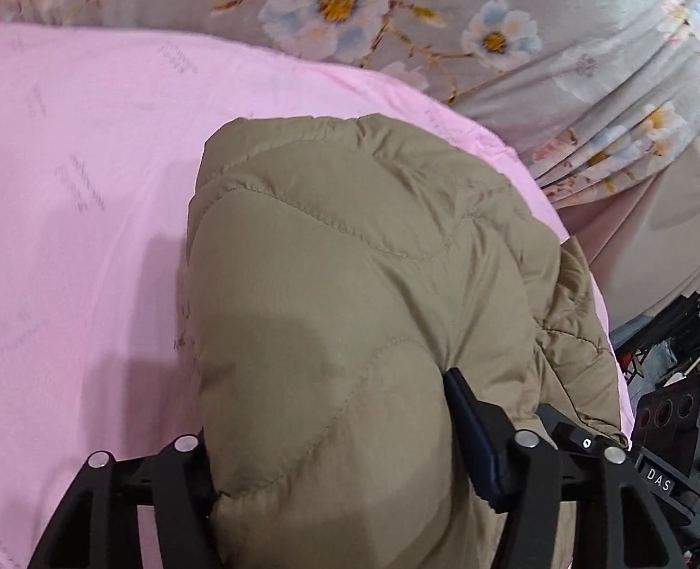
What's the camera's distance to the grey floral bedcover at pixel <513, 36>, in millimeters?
442 mm
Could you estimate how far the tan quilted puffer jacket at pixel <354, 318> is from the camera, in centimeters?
9.4 cm
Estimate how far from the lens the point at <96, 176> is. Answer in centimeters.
22.6 cm
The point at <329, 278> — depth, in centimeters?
9.8 cm
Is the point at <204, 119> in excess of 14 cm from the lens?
yes
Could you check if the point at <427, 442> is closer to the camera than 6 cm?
no
